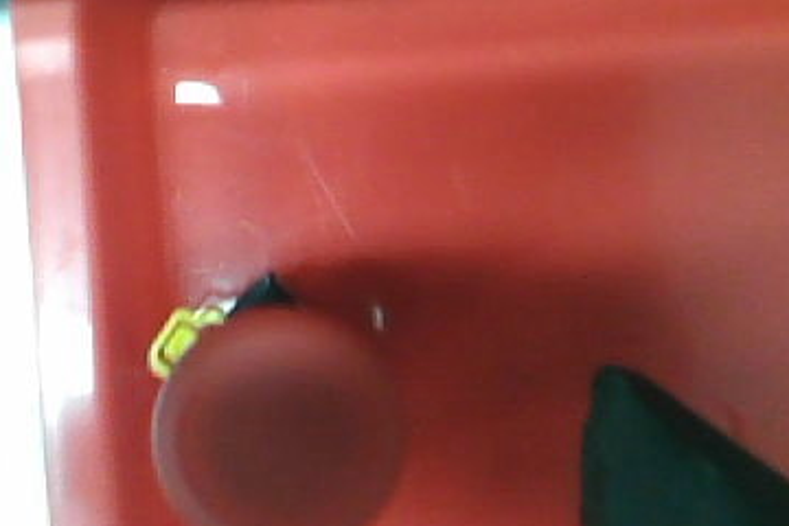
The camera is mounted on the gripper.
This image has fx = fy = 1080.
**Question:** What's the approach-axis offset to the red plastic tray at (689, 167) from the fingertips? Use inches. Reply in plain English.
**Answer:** Moving straight along its axis, the tool tip reaches the level of the red plastic tray at (689, 167) after 5.0 inches.

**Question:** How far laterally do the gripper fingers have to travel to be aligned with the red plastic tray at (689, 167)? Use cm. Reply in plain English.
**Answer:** Taken left-right from the claw, the red plastic tray at (689, 167) is located 9.0 centimetres to the right.

